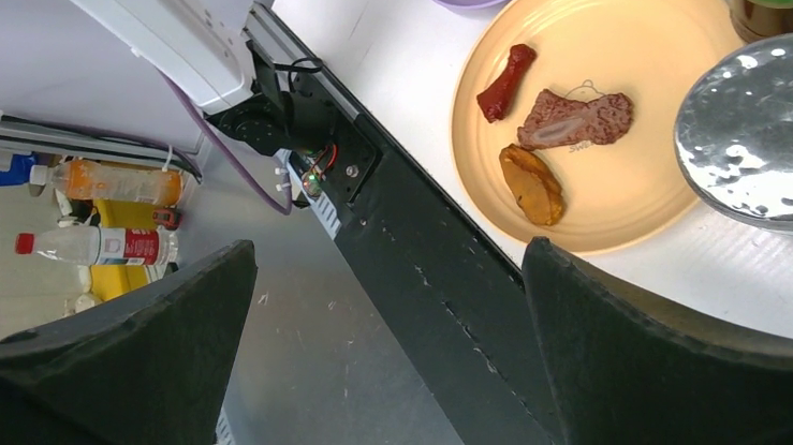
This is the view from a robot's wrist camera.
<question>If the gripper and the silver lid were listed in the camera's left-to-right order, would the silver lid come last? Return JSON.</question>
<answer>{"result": "yes"}</answer>
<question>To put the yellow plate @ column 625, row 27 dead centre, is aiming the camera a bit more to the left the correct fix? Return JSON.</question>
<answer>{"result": "no"}</answer>
